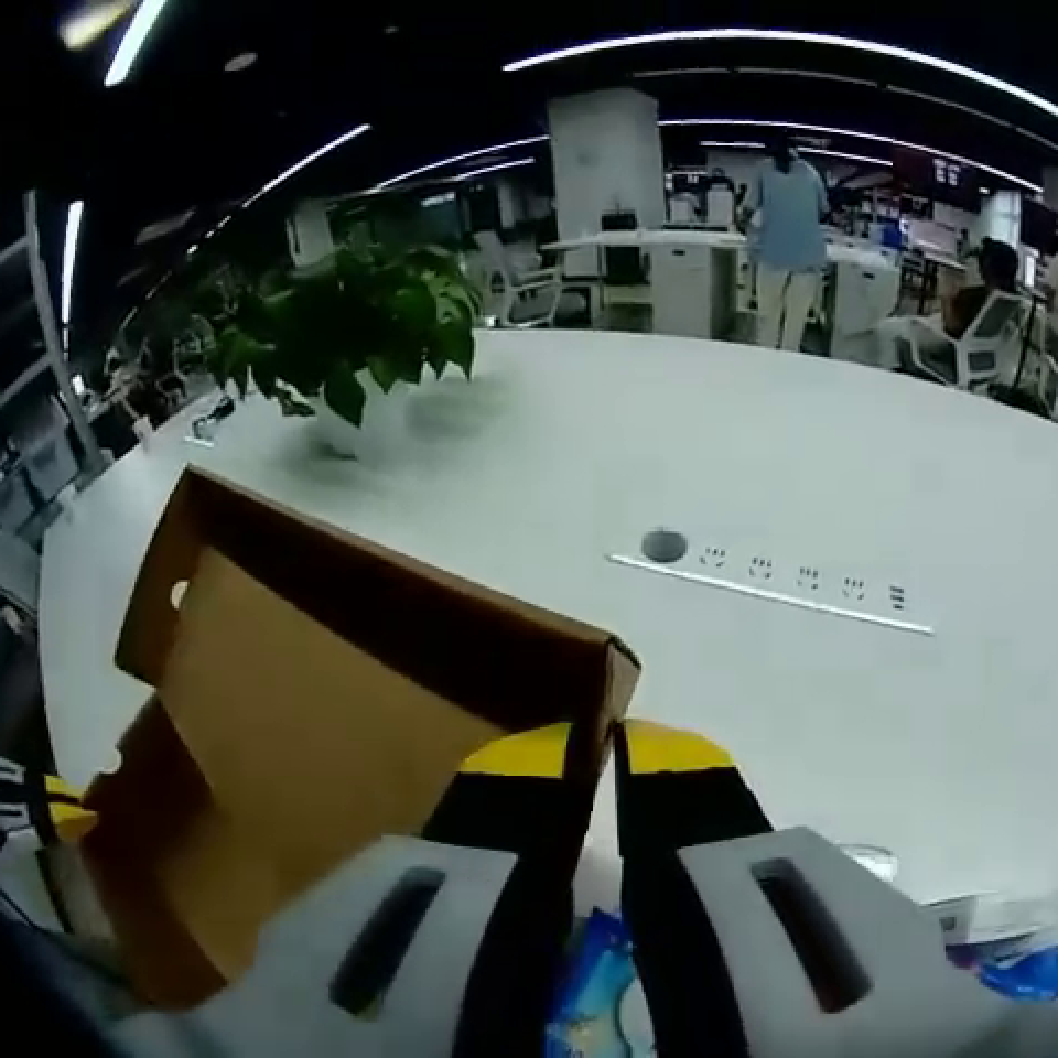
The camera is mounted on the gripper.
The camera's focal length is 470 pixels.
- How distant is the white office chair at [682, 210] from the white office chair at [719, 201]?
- roughly 52.7 centimeters
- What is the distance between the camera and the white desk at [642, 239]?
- roughly 276.6 centimeters
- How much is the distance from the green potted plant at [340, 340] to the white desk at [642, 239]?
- roughly 295.4 centimeters
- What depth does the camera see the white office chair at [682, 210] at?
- roughly 438.6 centimeters
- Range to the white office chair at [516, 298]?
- roughly 284.3 centimeters
